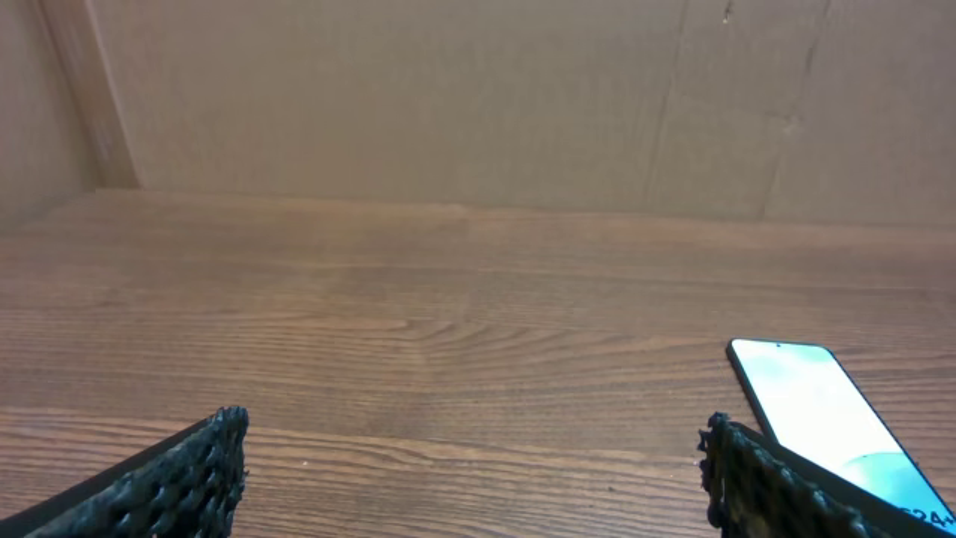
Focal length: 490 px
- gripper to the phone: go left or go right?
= right
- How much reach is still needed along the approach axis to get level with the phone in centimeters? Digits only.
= 17
